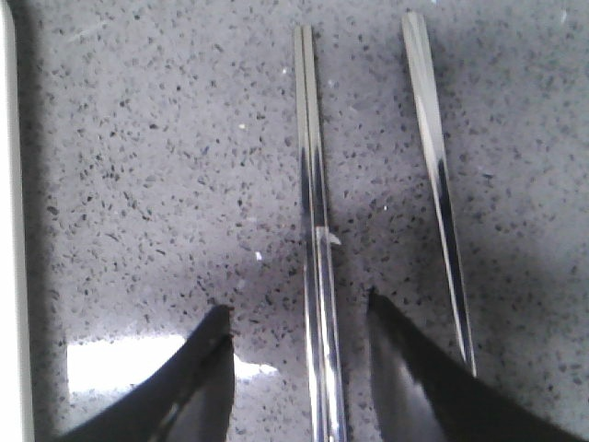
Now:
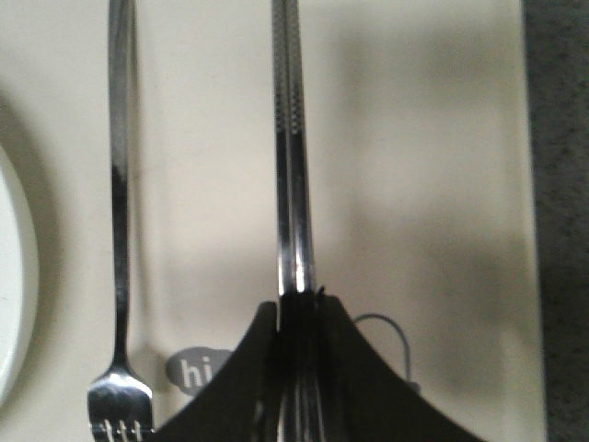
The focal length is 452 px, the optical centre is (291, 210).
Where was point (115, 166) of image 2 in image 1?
out of view
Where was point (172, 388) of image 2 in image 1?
out of view
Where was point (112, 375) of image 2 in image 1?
out of view
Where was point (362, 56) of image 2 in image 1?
out of view
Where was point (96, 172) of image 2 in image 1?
out of view
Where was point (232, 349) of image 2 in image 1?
out of view
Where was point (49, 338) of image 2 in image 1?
out of view
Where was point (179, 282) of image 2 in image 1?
out of view
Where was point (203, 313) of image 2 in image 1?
out of view
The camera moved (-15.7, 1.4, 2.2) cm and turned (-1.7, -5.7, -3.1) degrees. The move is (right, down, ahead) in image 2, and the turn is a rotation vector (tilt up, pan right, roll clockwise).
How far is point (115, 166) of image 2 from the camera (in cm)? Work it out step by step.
In image 1: out of view, so can't triangulate
Estimated depth ≈ 17.6 cm
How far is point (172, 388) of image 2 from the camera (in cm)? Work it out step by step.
In image 1: out of view, so can't triangulate
Estimated depth ≈ 17.2 cm
